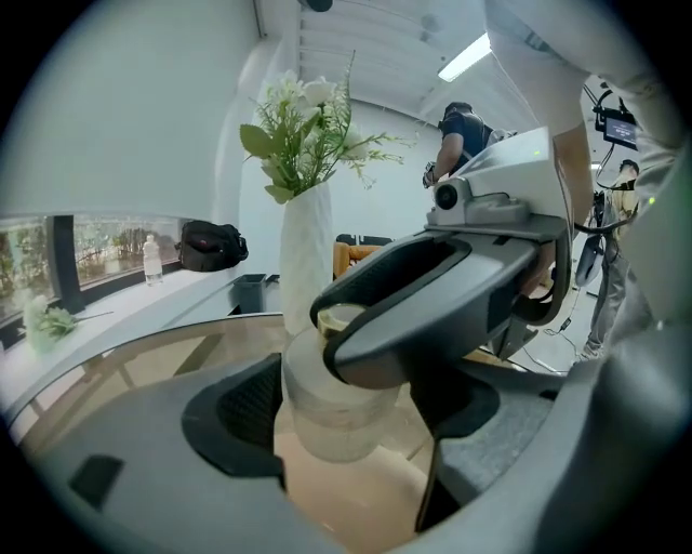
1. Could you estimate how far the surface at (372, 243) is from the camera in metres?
about 2.3 m
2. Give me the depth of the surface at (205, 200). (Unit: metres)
about 0.8 m
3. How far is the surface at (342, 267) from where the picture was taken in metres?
about 1.8 m
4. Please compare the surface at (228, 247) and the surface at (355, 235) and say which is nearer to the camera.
the surface at (228, 247)
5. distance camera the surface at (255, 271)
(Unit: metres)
about 1.6 m
